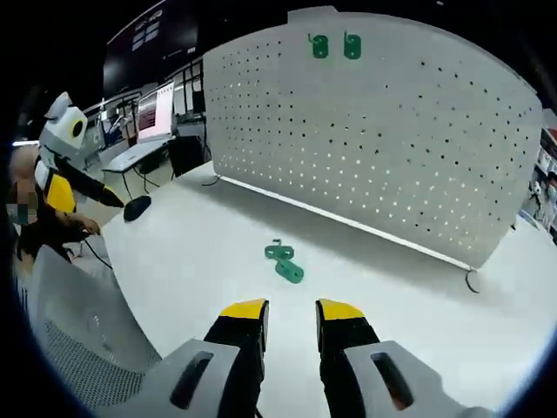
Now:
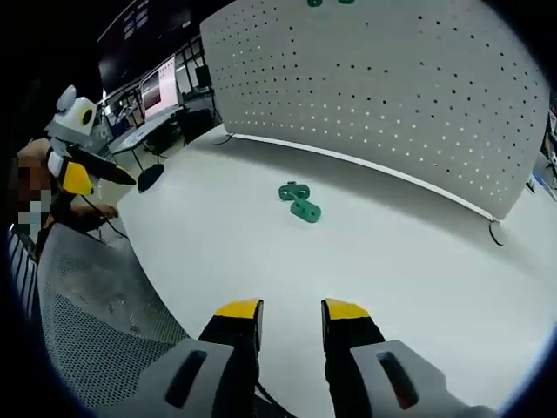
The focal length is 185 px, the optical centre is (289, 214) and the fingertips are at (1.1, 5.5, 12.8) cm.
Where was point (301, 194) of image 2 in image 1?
[285, 255]
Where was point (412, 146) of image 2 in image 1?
[395, 209]
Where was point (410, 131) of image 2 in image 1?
[395, 196]
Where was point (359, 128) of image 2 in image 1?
[345, 189]
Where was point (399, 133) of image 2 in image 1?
[384, 196]
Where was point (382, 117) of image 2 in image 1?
[369, 180]
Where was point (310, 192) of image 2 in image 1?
[294, 252]
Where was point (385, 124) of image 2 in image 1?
[371, 187]
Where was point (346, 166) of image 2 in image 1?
[330, 225]
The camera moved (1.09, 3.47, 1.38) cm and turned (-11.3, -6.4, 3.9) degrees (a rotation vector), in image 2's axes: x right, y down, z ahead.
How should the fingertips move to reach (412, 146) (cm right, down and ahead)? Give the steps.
Match in image 1: (395, 209)
Lens distortion: too large to triangulate
Depth by eye ≈ 23.3 cm
Right of the camera ≈ 19.6 cm
Down from the camera ≈ -10.8 cm
From the fingertips = (right, down, depth) − fingertips = (19.6, -10.8, 23.3) − (1.1, 5.5, 12.8) = (18.5, -16.3, 10.5) cm
Between the fingers? no
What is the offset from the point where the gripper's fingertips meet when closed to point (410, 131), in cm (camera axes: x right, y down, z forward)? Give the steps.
Match in image 1: (395, 196)
Lens distortion: too large to triangulate
Depth by eye ≈ 21.9 cm
Right of the camera ≈ 18.6 cm
Down from the camera ≈ -12.7 cm
From the fingertips = (right, down, depth) − fingertips = (18.6, -12.7, 21.9) − (1.1, 5.5, 12.8) = (17.5, -18.2, 9.1) cm
Between the fingers? no
